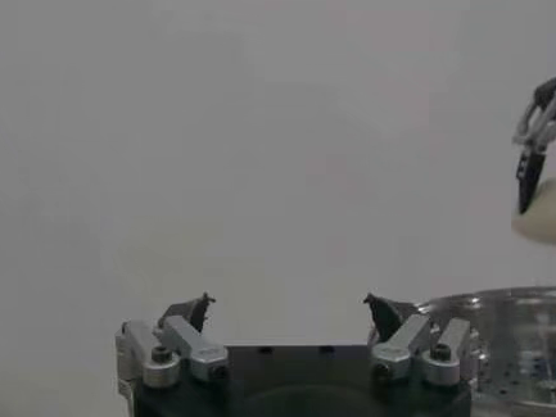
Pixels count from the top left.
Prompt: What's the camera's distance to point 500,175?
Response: 0.631 m

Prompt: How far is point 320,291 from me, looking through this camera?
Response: 0.645 m

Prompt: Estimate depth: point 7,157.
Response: 0.611 m

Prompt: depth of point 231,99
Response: 0.613 m

